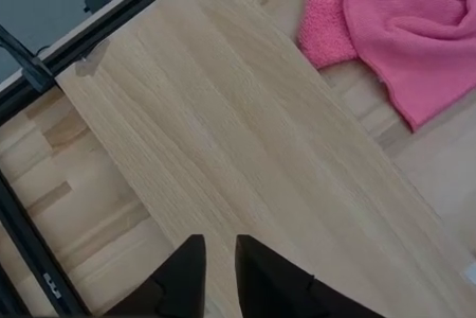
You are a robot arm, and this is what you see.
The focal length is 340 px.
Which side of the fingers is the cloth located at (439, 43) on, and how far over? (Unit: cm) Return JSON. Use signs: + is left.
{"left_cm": -22.2}
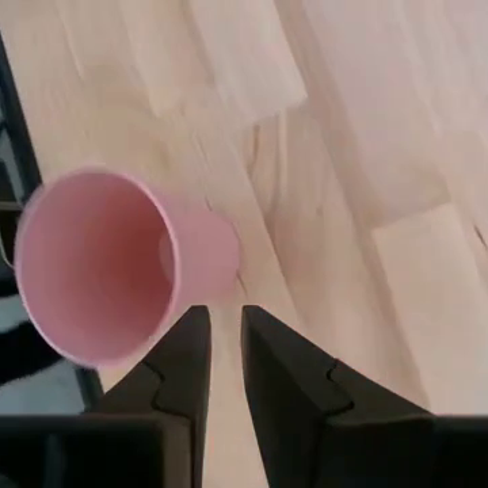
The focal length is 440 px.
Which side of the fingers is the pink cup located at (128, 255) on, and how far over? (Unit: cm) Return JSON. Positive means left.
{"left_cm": 4.6}
